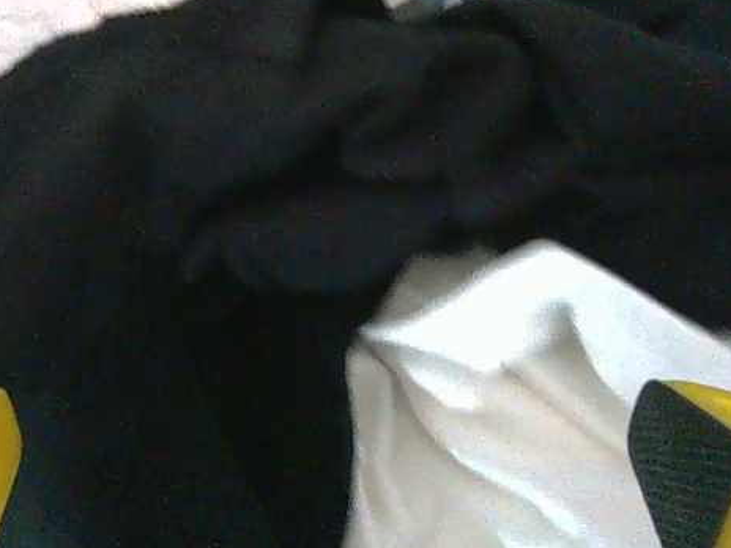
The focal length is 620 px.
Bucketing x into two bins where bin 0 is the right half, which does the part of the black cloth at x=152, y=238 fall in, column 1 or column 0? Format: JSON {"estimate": "column 1"}
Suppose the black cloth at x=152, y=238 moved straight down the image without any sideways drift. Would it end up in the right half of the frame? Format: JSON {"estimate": "no"}
